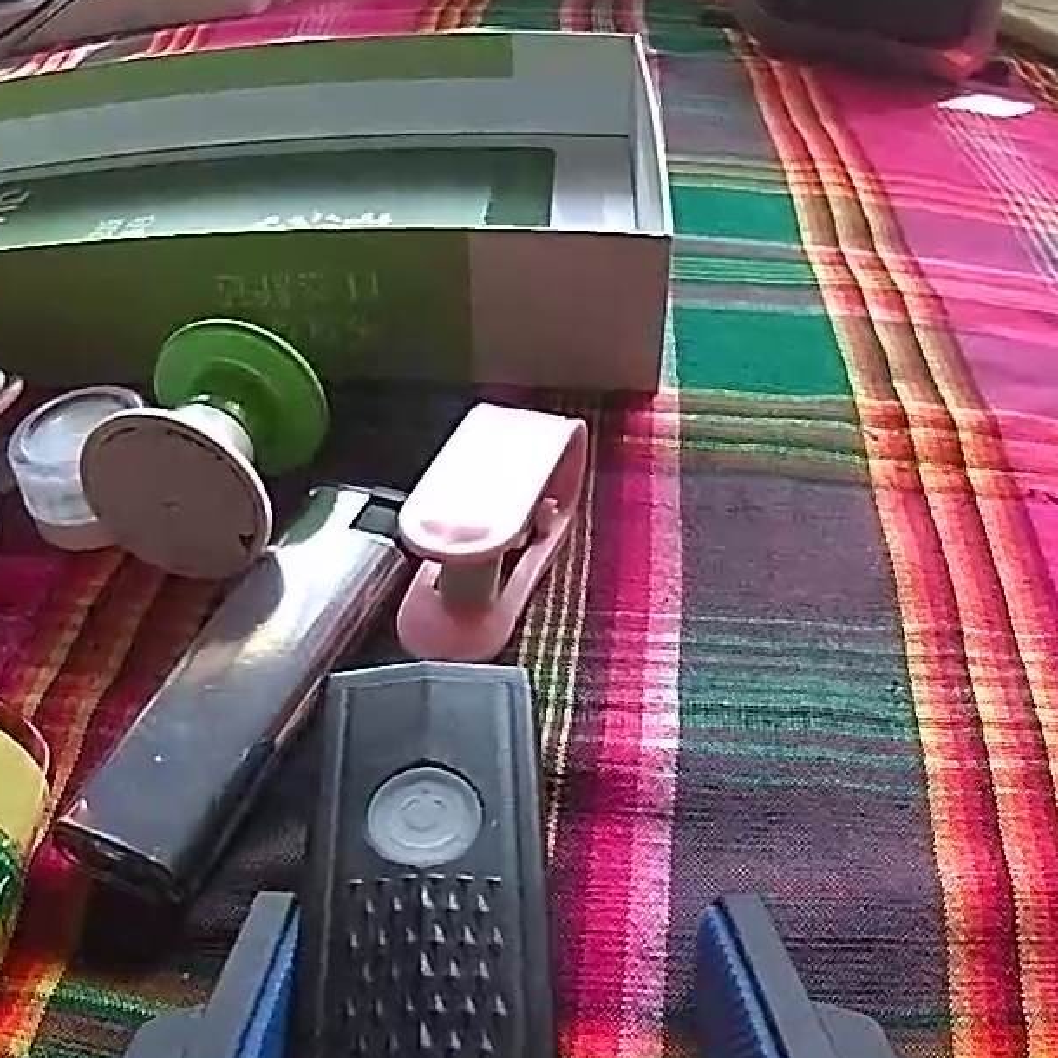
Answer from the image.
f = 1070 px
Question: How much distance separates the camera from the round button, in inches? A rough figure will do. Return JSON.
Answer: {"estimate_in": 5}

